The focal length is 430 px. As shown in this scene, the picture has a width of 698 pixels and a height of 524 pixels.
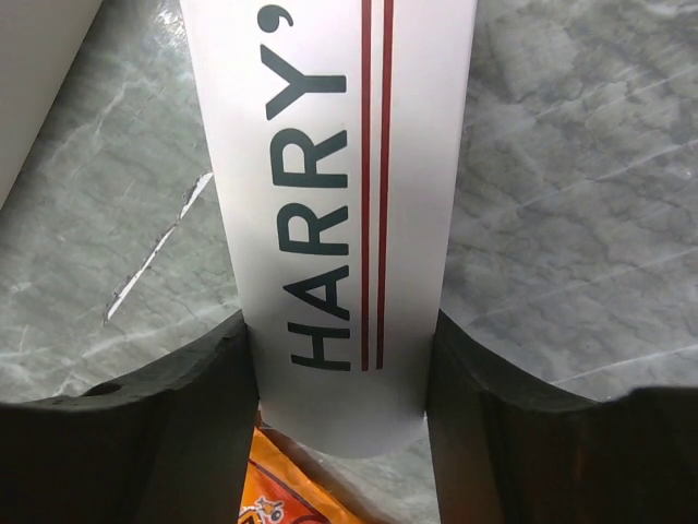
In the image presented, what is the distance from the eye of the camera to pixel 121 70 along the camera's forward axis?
0.396 feet

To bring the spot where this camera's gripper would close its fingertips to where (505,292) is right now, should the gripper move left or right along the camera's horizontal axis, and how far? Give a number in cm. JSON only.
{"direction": "right", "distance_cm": 5.5}

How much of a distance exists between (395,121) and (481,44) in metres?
0.046

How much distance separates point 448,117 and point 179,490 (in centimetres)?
8.2

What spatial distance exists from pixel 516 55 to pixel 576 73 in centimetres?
1.6

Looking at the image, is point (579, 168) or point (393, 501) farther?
point (393, 501)

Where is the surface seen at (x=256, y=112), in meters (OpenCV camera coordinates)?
(-0.020, -0.029, 0.085)

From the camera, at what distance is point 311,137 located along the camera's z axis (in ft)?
0.279

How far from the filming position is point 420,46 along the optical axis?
77mm

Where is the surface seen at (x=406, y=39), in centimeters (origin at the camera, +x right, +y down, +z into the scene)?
(0.9, -3.9, 7.6)

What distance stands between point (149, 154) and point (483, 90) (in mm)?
101

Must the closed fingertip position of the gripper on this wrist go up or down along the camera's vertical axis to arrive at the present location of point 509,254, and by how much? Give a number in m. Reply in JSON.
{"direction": "up", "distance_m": 0.020}

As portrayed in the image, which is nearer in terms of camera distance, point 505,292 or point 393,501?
point 505,292

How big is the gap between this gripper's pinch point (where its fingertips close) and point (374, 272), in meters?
0.054

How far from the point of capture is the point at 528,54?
0.357ft

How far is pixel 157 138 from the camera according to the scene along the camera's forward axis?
0.425 ft

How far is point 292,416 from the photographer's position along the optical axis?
0.402ft

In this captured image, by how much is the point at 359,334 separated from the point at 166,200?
0.081 m

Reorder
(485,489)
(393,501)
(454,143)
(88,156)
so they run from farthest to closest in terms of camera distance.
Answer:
(393,501) > (88,156) > (454,143) > (485,489)

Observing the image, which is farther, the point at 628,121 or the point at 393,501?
the point at 393,501

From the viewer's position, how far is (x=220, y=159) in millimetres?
94

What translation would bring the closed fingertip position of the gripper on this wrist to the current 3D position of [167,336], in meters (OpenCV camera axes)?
(-0.070, 0.012, 0.020)

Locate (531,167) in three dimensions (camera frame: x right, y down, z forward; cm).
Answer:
(5.0, -2.6, 12.3)

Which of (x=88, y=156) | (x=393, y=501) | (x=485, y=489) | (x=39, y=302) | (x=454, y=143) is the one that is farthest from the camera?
(x=393, y=501)

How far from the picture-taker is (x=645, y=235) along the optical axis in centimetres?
12.9

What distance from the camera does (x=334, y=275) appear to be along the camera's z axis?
0.099 m

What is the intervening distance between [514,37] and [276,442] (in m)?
0.179
